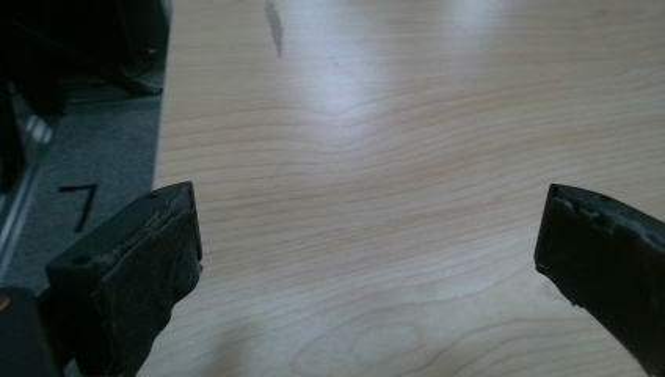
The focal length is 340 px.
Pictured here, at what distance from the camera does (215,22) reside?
246mm

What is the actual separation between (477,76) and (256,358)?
20.9 centimetres

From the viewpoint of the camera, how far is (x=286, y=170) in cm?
15.8

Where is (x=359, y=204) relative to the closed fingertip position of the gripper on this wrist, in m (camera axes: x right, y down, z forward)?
(0.002, 0.000, 0.035)

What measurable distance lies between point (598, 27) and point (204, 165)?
0.336 metres

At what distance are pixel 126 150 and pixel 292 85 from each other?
936 millimetres

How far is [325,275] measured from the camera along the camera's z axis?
12.6cm

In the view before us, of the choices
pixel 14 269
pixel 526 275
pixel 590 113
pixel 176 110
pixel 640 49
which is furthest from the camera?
pixel 14 269

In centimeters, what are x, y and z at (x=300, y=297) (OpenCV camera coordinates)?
(-1.1, 3.8, 12.0)

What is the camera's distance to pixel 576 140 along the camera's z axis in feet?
0.612

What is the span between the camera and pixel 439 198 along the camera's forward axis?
0.153m

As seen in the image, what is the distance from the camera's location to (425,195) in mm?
154

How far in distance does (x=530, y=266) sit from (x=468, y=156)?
0.062 metres

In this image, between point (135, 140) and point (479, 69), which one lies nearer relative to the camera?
point (479, 69)

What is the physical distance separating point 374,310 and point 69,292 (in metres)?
0.090

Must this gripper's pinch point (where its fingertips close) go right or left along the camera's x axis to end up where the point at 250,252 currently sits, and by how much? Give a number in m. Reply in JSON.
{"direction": "left", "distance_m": 0.041}

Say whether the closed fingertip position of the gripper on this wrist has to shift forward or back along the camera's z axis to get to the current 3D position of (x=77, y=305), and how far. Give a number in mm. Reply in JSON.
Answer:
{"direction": "back", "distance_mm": 60}

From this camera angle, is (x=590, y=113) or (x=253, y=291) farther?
(x=590, y=113)

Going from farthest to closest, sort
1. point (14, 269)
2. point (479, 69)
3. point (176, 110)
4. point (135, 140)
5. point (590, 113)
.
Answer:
point (135, 140) → point (14, 269) → point (479, 69) → point (590, 113) → point (176, 110)

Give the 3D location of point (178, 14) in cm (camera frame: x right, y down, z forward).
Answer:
(-11.5, -12.9, 25.0)

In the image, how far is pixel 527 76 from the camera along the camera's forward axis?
22.7 cm

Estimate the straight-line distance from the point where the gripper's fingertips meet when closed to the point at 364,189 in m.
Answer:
0.041

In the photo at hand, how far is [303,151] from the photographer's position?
0.167 meters

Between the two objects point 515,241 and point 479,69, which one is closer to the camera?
point 515,241

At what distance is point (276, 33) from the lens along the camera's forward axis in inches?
9.53

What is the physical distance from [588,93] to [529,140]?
7.7cm

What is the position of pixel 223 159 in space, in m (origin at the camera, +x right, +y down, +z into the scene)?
(-0.051, -0.014, 0.160)
